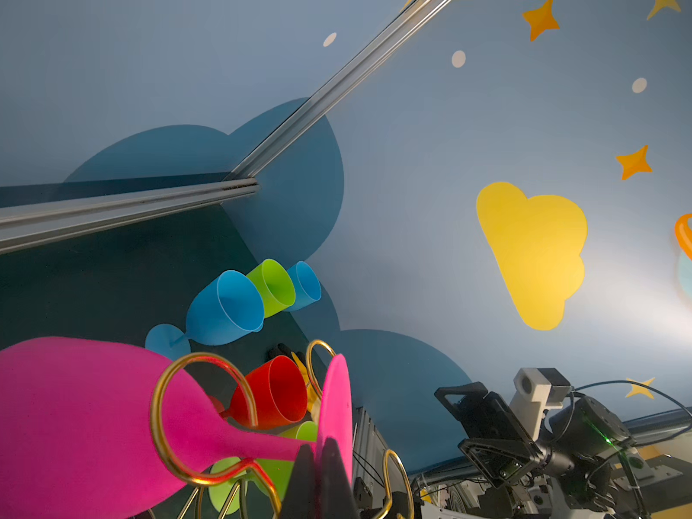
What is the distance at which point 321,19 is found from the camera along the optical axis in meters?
0.42

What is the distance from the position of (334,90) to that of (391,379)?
70.9 cm

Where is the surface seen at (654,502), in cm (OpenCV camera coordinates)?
(65.7, 48.4, 65.2)

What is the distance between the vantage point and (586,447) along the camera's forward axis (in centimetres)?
40.7

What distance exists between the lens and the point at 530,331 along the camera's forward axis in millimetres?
751

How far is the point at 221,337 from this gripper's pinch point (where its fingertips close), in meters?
0.32

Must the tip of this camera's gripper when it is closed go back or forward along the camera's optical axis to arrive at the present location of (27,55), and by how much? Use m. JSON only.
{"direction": "forward", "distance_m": 0.112}

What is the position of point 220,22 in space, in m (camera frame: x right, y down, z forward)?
(-0.127, -0.218, 0.302)

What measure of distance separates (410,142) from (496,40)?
0.671 ft

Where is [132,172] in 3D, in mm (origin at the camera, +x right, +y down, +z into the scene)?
(-327, -123, 426)

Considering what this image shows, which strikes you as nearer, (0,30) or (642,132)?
(0,30)

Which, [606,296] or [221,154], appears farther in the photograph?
[606,296]

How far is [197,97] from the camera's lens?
1.242 feet

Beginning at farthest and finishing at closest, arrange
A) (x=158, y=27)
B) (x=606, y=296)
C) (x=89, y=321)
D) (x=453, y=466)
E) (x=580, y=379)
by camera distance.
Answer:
(x=453, y=466)
(x=580, y=379)
(x=606, y=296)
(x=89, y=321)
(x=158, y=27)

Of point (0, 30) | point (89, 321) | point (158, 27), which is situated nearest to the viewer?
point (0, 30)

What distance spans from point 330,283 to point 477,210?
0.39 m

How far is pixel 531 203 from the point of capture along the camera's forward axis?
674 mm

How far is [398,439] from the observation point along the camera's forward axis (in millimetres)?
911

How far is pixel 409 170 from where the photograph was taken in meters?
0.69

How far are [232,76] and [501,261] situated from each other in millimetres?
641

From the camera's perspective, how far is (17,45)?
19.2 cm

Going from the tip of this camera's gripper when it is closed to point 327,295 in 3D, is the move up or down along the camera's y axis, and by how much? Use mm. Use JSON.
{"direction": "down", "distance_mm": 40}

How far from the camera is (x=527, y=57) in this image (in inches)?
24.03

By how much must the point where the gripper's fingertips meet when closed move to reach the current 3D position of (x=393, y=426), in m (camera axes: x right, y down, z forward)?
(0.157, 0.437, 0.814)

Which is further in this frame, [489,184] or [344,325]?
[344,325]

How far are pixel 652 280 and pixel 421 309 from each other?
459 mm

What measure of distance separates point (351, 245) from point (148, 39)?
556mm
